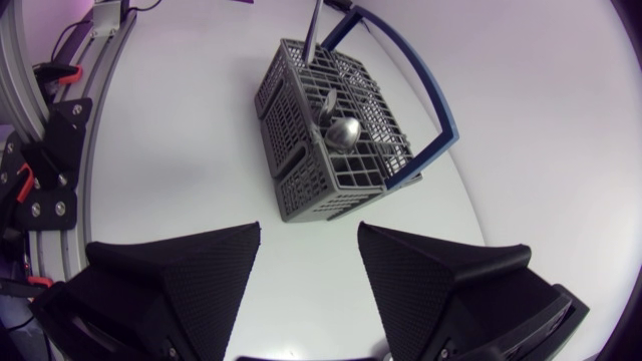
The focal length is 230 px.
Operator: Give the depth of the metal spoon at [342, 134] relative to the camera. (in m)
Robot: Its depth is about 0.196 metres.
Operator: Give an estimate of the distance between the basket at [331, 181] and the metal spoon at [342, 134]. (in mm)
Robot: That's roughly 42 millimetres.
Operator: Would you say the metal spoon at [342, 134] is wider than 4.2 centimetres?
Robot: No.
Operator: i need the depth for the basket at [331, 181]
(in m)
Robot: Its depth is about 0.189 metres.
